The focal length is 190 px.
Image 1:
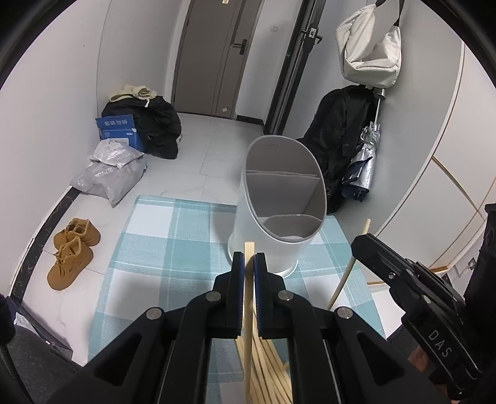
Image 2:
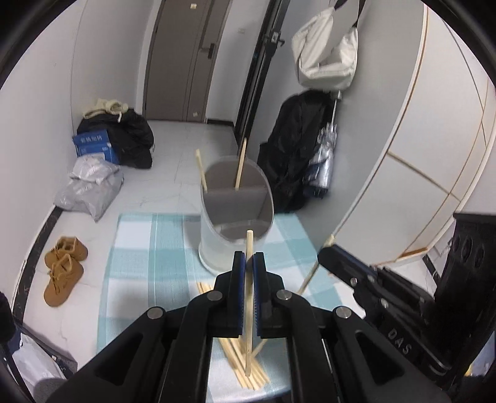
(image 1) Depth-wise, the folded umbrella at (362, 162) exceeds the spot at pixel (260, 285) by 327 millimetres.
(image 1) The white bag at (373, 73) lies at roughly 296 millimetres from the camera.
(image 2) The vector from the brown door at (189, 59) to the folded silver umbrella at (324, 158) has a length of 2220 millimetres.
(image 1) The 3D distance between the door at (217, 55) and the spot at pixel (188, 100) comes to 692 millimetres.
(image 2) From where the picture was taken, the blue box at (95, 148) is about 887 millimetres away.
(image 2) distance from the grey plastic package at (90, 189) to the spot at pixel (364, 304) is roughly 1171 millimetres
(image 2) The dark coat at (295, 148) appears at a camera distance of 521 millimetres.
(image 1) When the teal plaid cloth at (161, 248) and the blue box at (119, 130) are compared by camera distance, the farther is the blue box.
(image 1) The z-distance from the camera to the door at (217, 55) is 1687 millimetres.
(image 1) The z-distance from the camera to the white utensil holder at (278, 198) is 246 millimetres.
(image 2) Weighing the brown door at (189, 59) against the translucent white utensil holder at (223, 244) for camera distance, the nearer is the translucent white utensil holder.
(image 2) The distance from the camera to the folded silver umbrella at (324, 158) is 487 millimetres.
